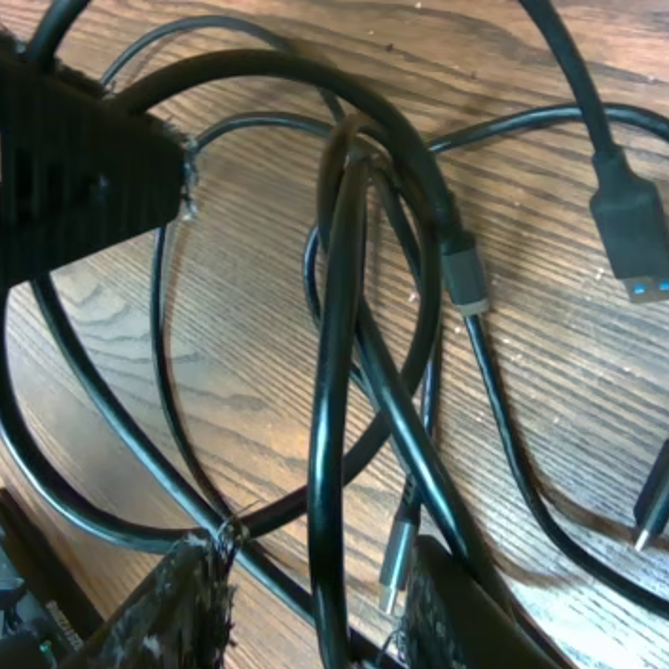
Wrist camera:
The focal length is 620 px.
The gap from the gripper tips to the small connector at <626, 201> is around 105 mm.
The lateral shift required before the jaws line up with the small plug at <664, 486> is 86 mm to the right.
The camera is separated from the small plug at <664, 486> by 156 mm.
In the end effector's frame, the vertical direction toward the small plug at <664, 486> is down.
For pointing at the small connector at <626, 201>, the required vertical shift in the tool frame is up.
